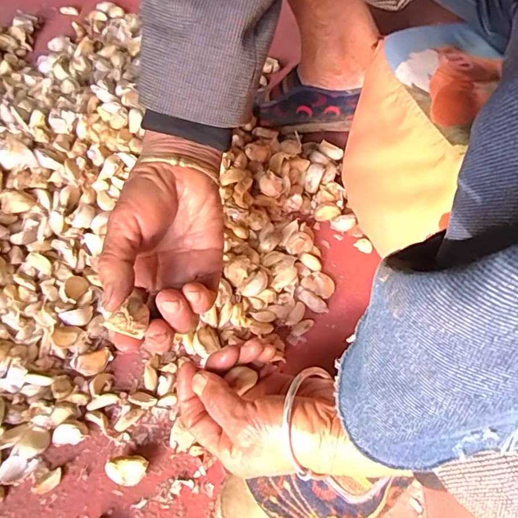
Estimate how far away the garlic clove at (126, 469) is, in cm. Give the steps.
Endpoints: (104, 468), (147, 468)
Actual size ≈ 3.3 cm
Apparent size = 147 − 104 = 43 px
Focal length ≈ 440 px
Depth = focal length × actual size ÷ apparent size = 440 × 3.3 ÷ 43 = 33.8 cm
